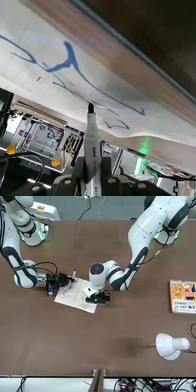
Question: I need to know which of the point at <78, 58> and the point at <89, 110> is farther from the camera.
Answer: the point at <89, 110>

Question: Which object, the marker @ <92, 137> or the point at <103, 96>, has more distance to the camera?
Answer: the marker @ <92, 137>

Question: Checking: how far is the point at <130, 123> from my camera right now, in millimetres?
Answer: 144 millimeters

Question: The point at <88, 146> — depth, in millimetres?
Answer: 134 millimeters

